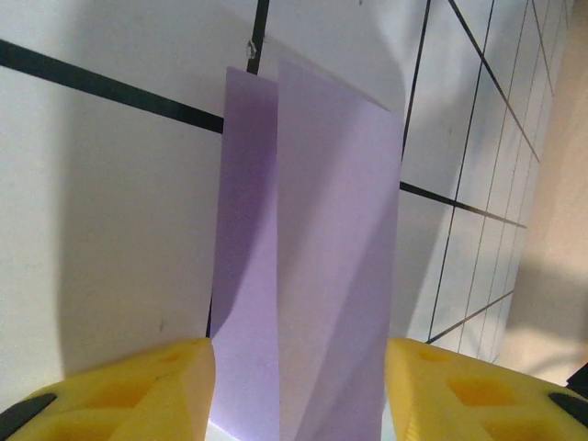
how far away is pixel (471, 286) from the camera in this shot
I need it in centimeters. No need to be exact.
33
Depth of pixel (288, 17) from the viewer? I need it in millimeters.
101
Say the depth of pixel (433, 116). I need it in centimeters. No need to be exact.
19
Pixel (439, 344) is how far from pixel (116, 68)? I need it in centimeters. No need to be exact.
29
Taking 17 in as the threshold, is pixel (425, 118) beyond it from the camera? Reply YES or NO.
NO
